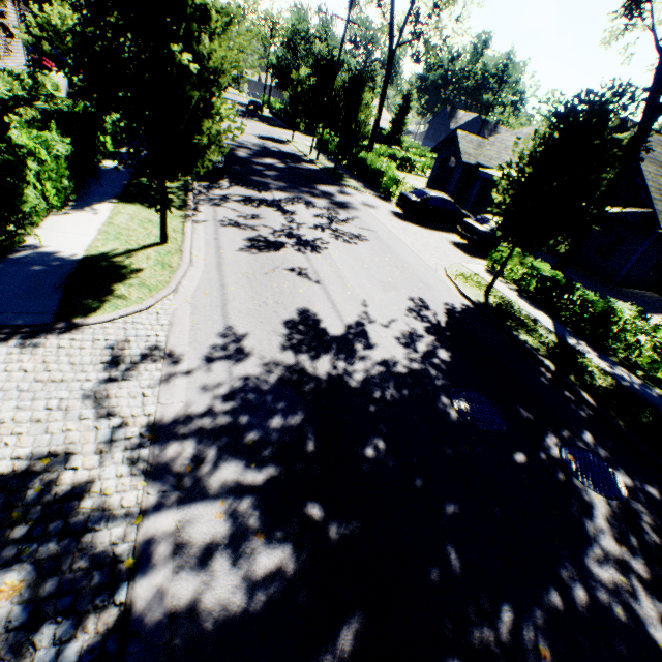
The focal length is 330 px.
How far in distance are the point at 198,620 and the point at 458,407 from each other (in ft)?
17.1

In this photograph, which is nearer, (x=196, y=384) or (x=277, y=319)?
(x=196, y=384)

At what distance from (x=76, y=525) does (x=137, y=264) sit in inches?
224

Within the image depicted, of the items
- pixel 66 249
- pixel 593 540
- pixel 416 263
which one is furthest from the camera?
pixel 416 263

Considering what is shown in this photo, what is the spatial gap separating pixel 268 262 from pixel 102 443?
6552mm

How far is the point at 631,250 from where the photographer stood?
1825 centimetres

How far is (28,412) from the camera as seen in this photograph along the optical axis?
4109 millimetres

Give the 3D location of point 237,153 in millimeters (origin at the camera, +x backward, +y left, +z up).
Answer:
(-21781, 6160, 11673)

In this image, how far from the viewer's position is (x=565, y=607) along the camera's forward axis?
396cm

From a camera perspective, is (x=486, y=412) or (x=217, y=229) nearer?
(x=486, y=412)

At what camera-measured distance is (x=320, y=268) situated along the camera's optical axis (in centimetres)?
1018

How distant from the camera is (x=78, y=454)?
3.88 metres

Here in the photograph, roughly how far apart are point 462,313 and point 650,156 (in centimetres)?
1839

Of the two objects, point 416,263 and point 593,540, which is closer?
point 593,540

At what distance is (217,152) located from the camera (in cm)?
714

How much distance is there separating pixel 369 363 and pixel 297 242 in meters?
6.24

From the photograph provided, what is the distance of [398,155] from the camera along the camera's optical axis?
3947 centimetres

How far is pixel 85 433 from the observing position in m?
4.10

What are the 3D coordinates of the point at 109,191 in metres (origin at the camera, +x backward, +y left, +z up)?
(-10.48, 7.02, 4.40)

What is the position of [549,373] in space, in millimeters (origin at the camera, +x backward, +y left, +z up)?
(-8609, -5690, -1117)

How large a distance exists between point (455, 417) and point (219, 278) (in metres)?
6.11

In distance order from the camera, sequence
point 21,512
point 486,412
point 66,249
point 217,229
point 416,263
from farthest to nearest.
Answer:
point 416,263 > point 217,229 > point 66,249 > point 486,412 > point 21,512

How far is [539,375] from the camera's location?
838cm
